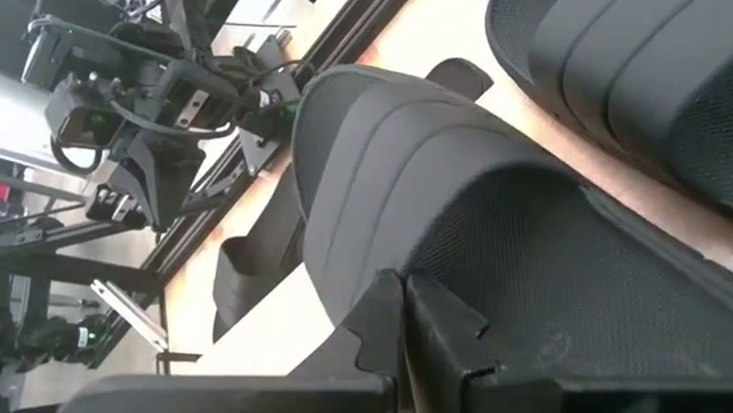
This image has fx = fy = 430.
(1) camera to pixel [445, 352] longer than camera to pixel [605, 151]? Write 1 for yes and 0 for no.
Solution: 0
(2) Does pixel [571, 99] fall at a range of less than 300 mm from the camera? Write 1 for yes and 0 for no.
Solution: 1
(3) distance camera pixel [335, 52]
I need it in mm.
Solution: 561 mm
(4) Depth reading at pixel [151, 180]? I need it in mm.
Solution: 350 mm
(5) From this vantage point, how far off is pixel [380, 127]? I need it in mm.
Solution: 136 mm
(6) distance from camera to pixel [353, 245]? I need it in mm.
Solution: 133 mm
